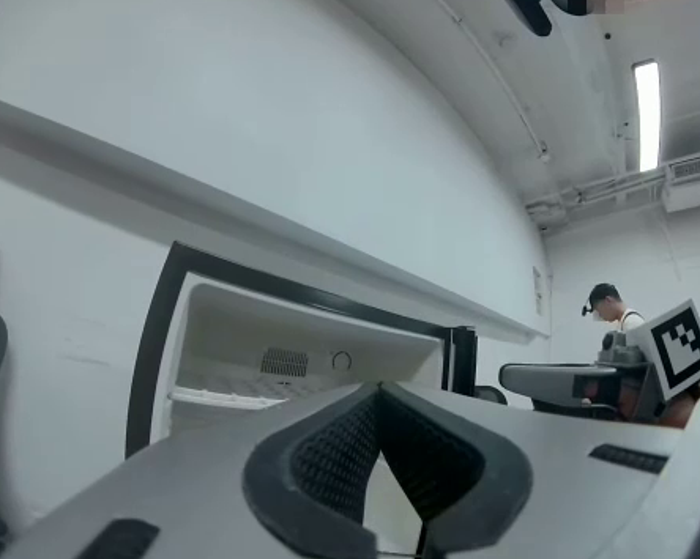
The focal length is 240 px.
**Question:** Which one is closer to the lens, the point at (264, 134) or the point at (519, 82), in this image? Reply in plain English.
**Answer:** the point at (264, 134)

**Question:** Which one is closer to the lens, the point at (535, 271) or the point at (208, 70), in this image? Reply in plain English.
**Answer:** the point at (208, 70)

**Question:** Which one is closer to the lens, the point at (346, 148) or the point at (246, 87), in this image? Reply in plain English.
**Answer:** the point at (246, 87)

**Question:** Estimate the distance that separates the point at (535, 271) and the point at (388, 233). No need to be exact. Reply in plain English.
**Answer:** approx 214 centimeters

